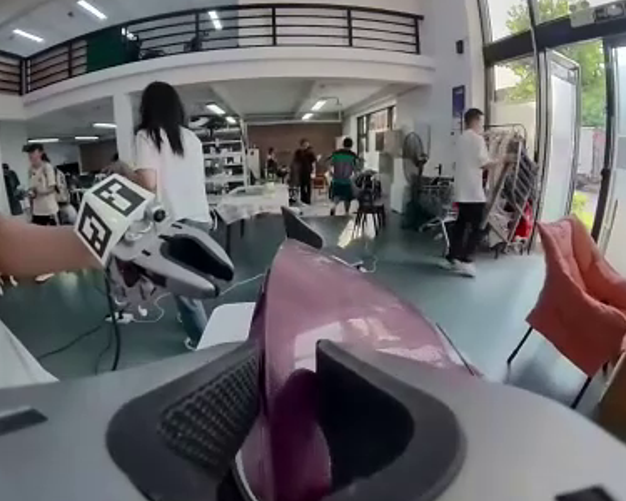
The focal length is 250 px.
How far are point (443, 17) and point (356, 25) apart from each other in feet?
4.625

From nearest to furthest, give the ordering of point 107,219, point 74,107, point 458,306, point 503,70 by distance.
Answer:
1. point 107,219
2. point 458,306
3. point 503,70
4. point 74,107

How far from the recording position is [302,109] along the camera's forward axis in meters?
5.189

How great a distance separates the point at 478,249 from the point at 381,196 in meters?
1.464

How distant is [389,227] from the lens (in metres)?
3.698

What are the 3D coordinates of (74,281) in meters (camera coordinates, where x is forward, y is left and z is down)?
(2.183, 2.682, 0.432)

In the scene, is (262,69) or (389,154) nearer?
(262,69)

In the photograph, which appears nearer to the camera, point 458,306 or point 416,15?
point 458,306

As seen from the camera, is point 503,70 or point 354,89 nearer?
point 503,70

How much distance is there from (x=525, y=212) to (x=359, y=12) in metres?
3.889

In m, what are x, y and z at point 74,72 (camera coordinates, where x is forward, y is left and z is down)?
(2.833, 4.465, -3.242)

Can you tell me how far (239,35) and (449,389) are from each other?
4.702m

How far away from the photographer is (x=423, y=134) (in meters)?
4.049

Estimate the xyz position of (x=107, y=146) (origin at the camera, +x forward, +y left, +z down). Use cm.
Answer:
(443.7, 472.5, -231.6)

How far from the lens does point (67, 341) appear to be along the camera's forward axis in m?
1.441

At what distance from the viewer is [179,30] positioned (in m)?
2.926

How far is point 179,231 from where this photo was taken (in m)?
0.310

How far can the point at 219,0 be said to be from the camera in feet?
9.890

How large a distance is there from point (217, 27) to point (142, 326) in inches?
173.49

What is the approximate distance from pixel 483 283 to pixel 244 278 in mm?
2313

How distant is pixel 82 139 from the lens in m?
4.227

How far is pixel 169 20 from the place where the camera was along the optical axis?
2.817m

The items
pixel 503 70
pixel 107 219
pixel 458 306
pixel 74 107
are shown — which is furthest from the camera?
pixel 74 107
